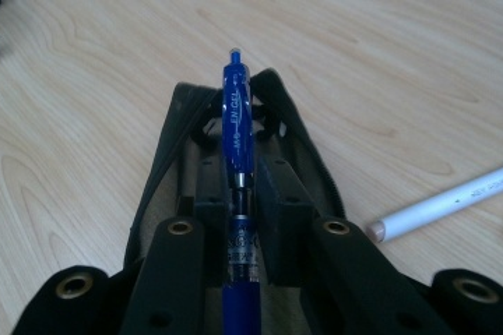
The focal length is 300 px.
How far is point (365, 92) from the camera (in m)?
0.233
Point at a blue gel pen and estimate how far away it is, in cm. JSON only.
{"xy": [236, 140], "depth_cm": 10.6}
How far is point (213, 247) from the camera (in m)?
0.078
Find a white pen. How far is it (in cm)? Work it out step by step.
Pixel: (439, 203)
Opposite edges: (435, 196), (444, 217)
Apparent size = √((444 - 435)² + (217 - 196)²) = 23 px
Real size ≈ 1.3 cm
Distance from the camera = focal length × real size / apparent size = 300 × 1.3 / 23 = 17.0 cm
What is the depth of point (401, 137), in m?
0.212
